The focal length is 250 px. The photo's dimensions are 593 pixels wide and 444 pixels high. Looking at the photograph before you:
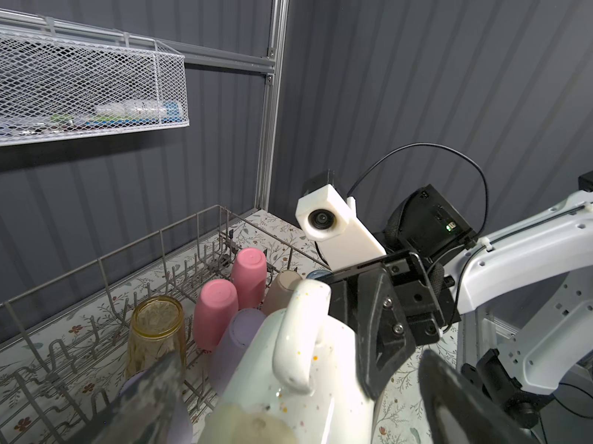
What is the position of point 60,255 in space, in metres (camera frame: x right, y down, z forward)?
(-0.457, 0.060, 0.488)

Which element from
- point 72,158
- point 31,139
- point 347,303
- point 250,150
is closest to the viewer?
point 347,303

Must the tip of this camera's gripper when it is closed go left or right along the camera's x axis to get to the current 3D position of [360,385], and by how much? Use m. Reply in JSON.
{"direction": "right", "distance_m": 0.036}

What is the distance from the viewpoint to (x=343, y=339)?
15.0cm

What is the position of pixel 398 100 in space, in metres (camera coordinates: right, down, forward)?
(0.256, -0.286, 0.623)

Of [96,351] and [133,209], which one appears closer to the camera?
[96,351]

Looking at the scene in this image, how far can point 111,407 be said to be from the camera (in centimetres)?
6.8

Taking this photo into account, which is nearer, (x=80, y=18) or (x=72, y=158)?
(x=80, y=18)

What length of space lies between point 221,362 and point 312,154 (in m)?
0.62

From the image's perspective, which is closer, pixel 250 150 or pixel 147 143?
pixel 147 143

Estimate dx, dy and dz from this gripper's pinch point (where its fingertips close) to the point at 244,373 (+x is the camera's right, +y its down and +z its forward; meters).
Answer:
(-0.029, 0.026, 0.041)

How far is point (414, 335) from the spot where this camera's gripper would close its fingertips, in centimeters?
14.0

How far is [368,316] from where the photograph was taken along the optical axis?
166mm

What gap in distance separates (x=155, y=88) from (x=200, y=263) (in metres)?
0.40

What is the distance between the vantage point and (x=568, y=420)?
483 millimetres

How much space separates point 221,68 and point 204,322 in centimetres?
56.1

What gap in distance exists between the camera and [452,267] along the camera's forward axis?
0.28m

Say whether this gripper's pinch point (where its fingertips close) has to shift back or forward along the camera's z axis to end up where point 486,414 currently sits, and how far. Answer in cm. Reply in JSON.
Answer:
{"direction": "back", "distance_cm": 3.1}

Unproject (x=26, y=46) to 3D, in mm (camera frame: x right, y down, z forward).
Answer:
(-307, -187, 288)

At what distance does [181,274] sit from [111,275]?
0.498 ft

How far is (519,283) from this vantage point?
274 mm

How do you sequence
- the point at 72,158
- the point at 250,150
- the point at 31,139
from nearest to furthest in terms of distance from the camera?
1. the point at 31,139
2. the point at 72,158
3. the point at 250,150

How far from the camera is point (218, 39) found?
593 mm

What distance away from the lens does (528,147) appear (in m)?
0.52

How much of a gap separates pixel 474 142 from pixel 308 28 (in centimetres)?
50.9

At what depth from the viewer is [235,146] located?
2.553 feet

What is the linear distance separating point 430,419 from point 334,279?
0.13 meters
